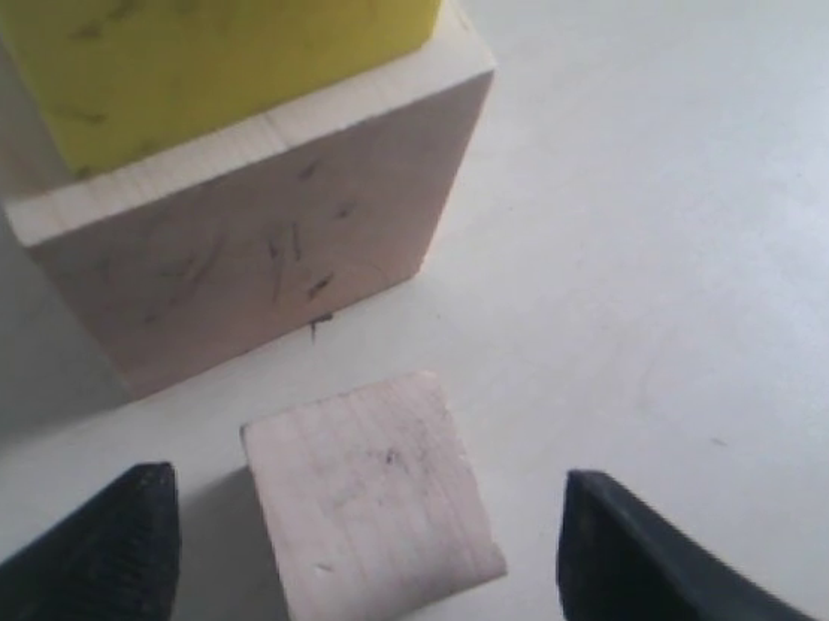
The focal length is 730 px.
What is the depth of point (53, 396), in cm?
17.1
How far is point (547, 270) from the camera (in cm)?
19.7
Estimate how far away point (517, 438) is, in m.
0.179
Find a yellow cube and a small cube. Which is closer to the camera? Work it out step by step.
Yellow cube: at (132, 78), depth ~ 9.2 cm
Small cube: at (375, 514), depth ~ 13.0 cm
Comparison: 9.2 < 13.0
Closer to the camera: yellow cube
